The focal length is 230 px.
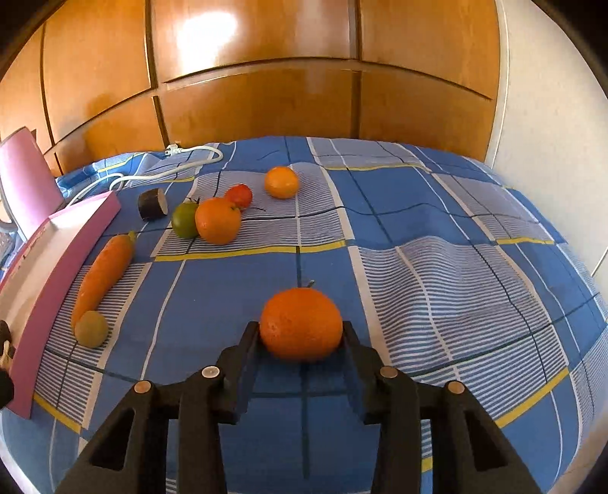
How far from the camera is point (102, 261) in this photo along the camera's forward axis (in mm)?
143

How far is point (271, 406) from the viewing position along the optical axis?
0.312 ft

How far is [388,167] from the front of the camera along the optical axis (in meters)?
0.29

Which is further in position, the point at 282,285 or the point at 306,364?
the point at 282,285

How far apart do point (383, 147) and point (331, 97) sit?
141mm

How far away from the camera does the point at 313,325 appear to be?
94 mm

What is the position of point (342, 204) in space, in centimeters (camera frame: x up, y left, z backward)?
(5.7, -4.2, -21.3)

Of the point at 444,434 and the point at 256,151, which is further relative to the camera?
the point at 256,151

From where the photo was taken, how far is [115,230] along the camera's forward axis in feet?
0.71

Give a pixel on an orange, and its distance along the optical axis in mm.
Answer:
[302,323], 94 mm

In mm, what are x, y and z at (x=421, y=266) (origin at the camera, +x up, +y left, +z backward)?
(-1, -86, -148)

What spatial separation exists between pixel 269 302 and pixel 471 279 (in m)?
0.15

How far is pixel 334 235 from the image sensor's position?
0.607 ft

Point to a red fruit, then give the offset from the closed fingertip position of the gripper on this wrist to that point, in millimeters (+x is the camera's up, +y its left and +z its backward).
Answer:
(239, 196), offset (102, 56, -82)

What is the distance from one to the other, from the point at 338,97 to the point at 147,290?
437 mm

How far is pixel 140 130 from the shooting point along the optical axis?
352 mm

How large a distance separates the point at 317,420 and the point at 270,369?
0.04m

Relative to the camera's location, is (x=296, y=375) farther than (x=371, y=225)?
No

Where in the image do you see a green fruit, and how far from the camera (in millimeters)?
(184, 220), 181 millimeters

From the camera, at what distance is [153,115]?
336 mm
